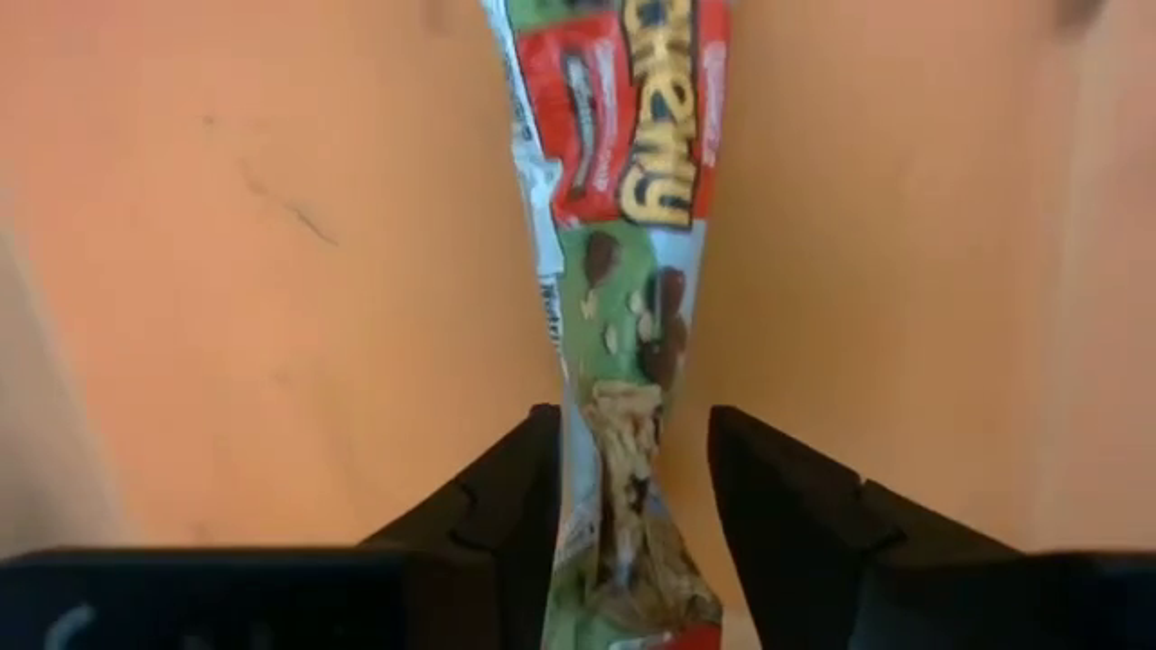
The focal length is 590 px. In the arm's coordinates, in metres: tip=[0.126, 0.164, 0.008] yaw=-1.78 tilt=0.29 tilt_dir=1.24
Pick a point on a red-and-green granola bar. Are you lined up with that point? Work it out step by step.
Red-and-green granola bar: at (622, 163)
Going straight down, the gripper lands at: (636, 427)
Gap right in the picture ≈ 0.000 m
Gap up in the picture ≈ 0.049 m
Picture right, in the arm's axes = (cos(yaw), sin(yaw)) = (cos(-1.78), sin(-1.78)) = (-0.208, -0.978)
Picture up, in the arm's axes = (-sin(yaw), cos(yaw)) = (0.978, -0.208)
Move = gap right × picture right + gap up × picture up = 0.000 × (-0.208, -0.978) + 0.049 × (0.978, -0.208) = (0.048, -0.010) m
Goal = tip + move = (0.126, 0.164) + (0.048, -0.010) = (0.174, 0.154) m
Distance to move = √(0.048² + (-0.010)²) = 0.049 m
Lined up (within 0.02 m)? 0.049 ≥ 0.02, so no
